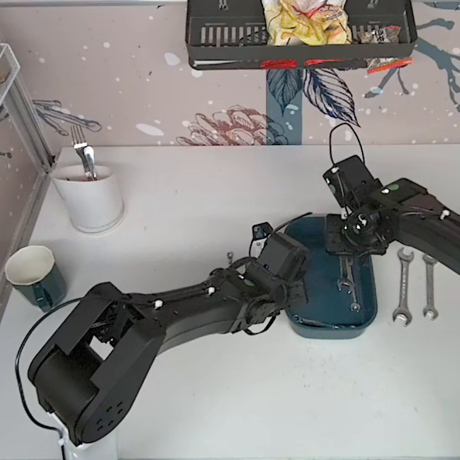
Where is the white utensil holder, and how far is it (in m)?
(94, 206), 1.029 m
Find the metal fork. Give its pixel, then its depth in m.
(85, 150), 1.077 m
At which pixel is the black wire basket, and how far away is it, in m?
(224, 30), 0.961 m
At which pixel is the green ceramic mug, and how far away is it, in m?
(30, 267), 0.950 m
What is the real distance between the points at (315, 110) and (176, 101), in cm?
32.4
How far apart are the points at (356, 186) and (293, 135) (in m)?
0.524
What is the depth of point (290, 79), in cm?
115.2
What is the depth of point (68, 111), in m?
1.195
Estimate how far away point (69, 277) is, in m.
1.017
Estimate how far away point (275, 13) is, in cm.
89.5
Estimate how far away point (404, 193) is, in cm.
69.5
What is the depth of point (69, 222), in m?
1.100
